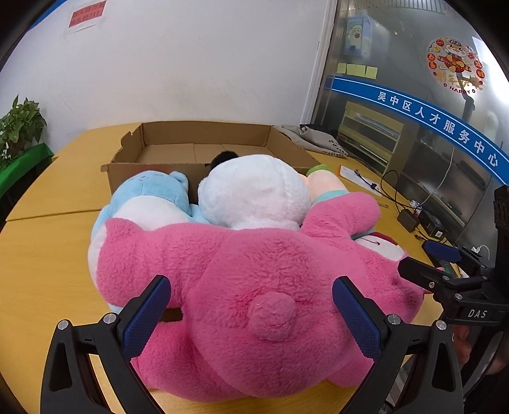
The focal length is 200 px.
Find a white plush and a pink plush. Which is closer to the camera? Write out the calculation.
White plush: at (250, 191), depth ≈ 21.6 cm
Pink plush: at (262, 328), depth ≈ 7.9 cm
Depths: 7.9 < 21.6
Answer: pink plush
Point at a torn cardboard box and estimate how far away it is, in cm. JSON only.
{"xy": [167, 147], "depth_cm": 49.6}
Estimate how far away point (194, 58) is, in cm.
65.0
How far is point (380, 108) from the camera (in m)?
0.643
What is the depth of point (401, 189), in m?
0.638
